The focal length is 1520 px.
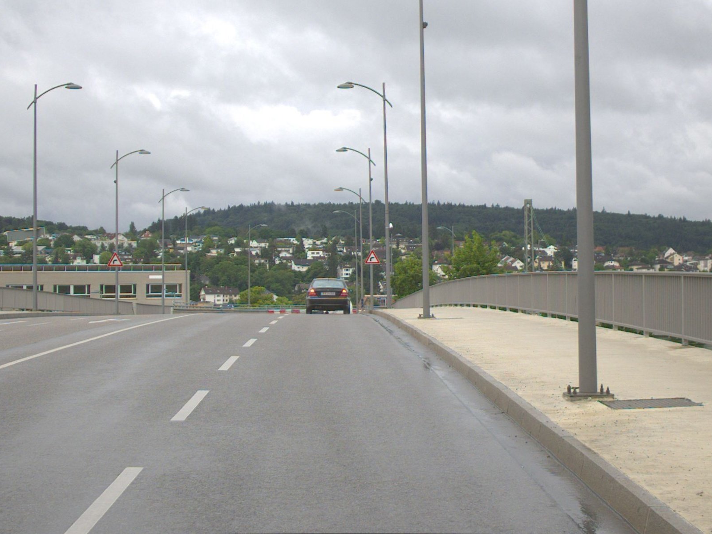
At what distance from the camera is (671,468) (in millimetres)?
8175

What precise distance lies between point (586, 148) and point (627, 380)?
241 cm

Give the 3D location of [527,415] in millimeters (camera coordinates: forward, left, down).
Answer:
(12798, -1434, 1241)

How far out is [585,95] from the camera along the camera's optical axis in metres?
13.7

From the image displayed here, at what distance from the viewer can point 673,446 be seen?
9.26m

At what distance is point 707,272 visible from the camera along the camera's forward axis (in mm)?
19595

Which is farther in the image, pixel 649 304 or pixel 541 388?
pixel 649 304

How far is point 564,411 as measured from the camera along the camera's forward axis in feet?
37.8

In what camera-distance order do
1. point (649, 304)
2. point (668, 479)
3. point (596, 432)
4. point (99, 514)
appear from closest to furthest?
1. point (99, 514)
2. point (668, 479)
3. point (596, 432)
4. point (649, 304)

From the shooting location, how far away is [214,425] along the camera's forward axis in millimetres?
12000

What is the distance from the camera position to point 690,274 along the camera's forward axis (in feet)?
67.3

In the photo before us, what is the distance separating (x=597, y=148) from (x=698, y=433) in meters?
4.45

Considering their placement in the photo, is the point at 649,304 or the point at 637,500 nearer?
the point at 637,500

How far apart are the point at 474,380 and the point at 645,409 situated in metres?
6.21

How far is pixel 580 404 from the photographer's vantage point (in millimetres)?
12186

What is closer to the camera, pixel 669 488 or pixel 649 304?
pixel 669 488

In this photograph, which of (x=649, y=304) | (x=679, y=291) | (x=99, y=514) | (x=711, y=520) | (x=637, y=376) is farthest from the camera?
(x=649, y=304)

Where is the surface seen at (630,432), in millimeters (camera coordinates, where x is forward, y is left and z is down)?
(9860, -1772, 1062)

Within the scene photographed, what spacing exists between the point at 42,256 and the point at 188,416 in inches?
1845

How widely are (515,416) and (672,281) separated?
31.1 feet

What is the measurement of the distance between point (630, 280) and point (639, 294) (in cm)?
78

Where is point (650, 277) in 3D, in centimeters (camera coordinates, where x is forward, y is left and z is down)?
(2315, -446, 16)

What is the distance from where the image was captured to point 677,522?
289 inches
